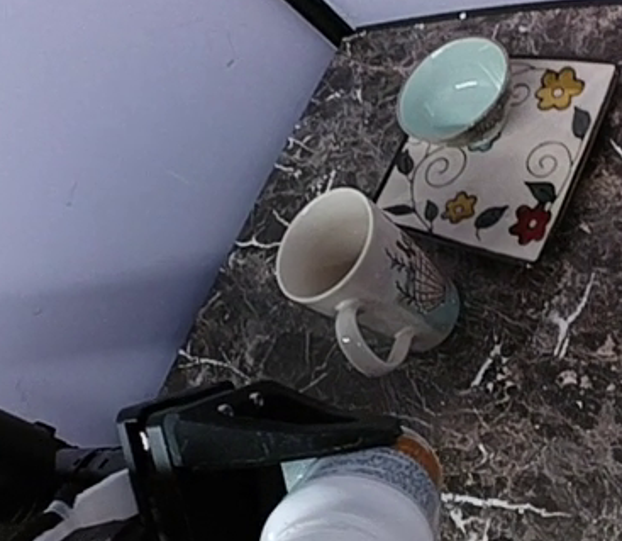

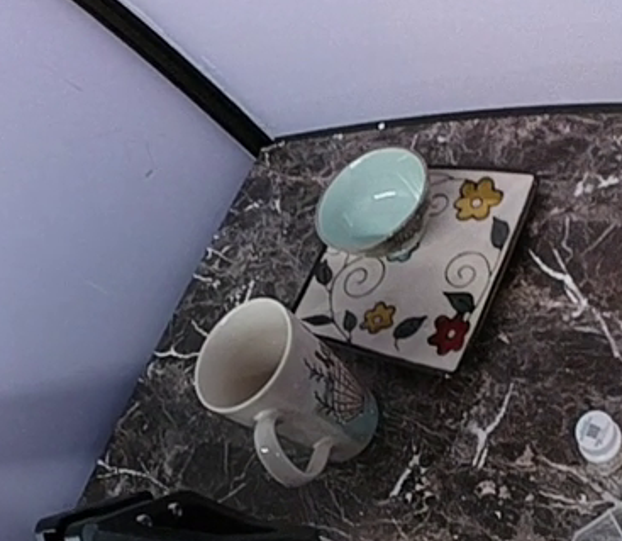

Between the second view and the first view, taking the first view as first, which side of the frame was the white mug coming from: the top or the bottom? the top
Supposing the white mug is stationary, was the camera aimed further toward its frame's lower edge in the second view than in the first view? no
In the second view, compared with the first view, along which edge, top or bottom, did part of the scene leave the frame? bottom
